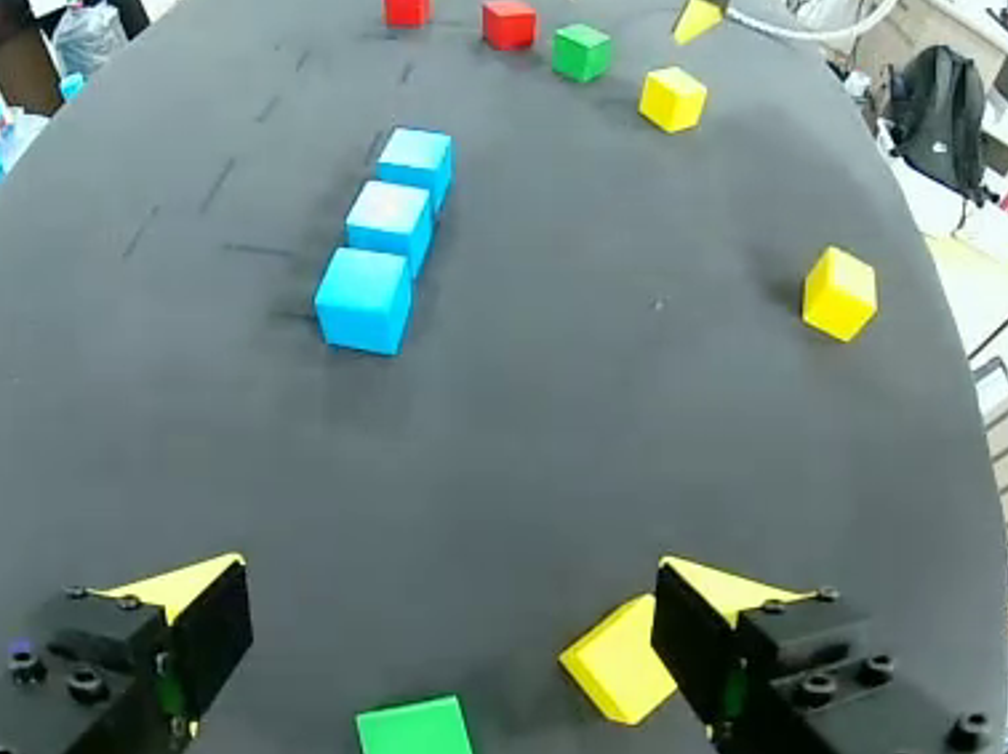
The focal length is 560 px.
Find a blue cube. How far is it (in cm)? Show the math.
Pixel: (361, 294)
Edges: (354, 346), (373, 252)
Apparent size = √((373 − 354)² + (346 − 252)²) = 96 px
True size ≈ 3.9 cm
Distance from the camera = focal length × true size / apparent size = 560 × 3.9 / 96 = 22.8 cm
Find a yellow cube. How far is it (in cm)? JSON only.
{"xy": [841, 302], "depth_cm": 22.3}
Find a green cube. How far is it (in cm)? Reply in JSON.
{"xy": [414, 747], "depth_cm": 13.2}
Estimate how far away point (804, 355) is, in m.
0.23
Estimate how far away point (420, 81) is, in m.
0.35
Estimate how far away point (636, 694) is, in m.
0.14
